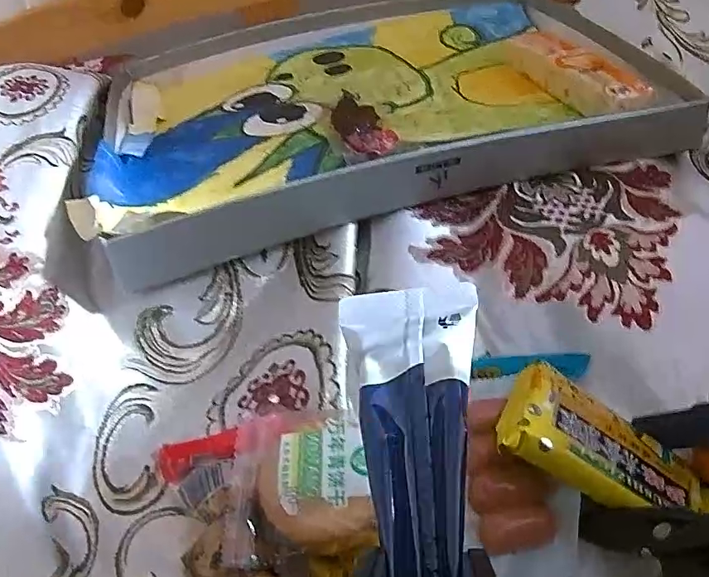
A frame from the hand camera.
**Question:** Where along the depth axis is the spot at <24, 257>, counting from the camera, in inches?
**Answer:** 11 inches, roughly.

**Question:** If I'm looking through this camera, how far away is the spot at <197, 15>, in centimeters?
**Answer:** That's 45 centimeters.

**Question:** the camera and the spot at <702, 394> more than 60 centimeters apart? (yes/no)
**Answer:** no

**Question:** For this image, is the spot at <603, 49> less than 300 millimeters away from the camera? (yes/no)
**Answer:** no

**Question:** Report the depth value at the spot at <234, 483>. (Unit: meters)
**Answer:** About 0.22 meters.

